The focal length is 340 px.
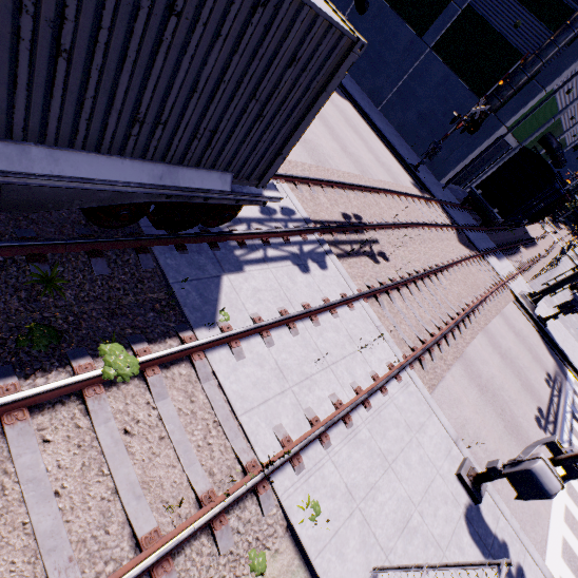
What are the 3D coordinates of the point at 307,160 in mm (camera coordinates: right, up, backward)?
(688, 4964, -13440)

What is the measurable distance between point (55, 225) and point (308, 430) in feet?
16.9

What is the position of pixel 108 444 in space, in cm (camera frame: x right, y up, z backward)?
(-213, -183, -380)

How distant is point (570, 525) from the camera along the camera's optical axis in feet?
31.2

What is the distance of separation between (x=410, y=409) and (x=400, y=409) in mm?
398

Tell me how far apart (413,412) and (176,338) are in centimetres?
565

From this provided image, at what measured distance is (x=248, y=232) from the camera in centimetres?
754

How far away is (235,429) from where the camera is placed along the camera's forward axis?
4.89 meters

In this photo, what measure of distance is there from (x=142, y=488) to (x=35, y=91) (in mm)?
4302

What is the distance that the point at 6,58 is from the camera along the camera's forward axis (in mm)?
2864

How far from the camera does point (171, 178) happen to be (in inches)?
188

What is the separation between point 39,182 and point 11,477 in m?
3.09

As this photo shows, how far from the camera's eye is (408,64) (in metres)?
26.3

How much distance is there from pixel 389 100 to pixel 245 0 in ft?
92.7

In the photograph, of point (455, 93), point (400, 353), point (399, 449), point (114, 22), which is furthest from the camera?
point (455, 93)

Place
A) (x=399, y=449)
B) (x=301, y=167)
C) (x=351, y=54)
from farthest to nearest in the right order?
(x=301, y=167)
(x=399, y=449)
(x=351, y=54)

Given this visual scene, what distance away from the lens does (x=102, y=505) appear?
11.5 feet

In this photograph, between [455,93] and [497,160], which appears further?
[497,160]

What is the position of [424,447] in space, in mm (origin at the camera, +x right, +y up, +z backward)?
(2905, -3433, -7230)

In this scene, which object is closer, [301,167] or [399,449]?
[399,449]

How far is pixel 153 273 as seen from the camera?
18.7ft

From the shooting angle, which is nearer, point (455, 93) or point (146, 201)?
point (146, 201)

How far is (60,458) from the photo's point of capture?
138 inches
